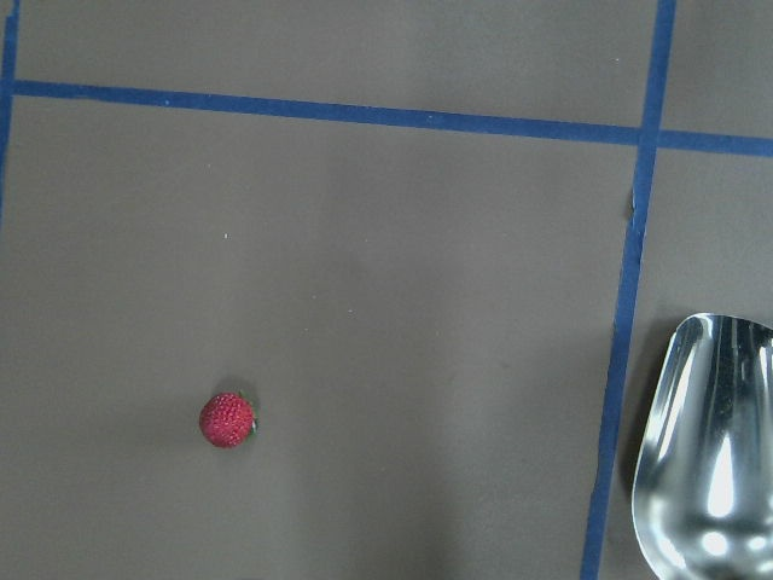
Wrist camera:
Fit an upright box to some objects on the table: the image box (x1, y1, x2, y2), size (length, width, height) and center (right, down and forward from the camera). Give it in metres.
- red strawberry: [199, 393, 257, 448], [0.030, 0.026, 0.029], [-0.092, 0.076, 0.333] m

